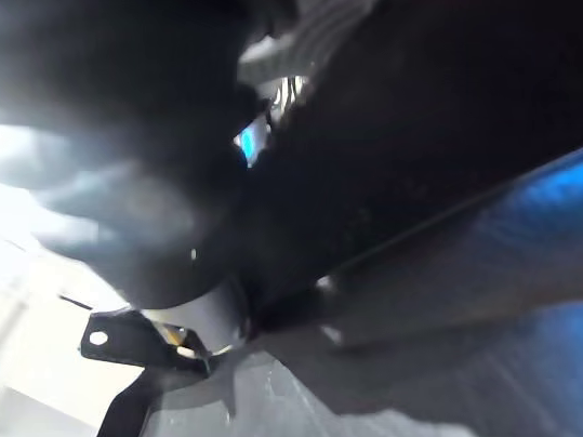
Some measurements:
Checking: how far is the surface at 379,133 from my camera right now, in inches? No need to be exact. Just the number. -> 4
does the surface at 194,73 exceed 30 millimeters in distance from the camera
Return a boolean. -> True
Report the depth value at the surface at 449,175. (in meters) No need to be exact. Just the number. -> 0.08
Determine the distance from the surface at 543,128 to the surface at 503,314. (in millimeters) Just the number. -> 40
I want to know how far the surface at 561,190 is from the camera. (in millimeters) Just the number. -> 66
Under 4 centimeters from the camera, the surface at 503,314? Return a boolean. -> False
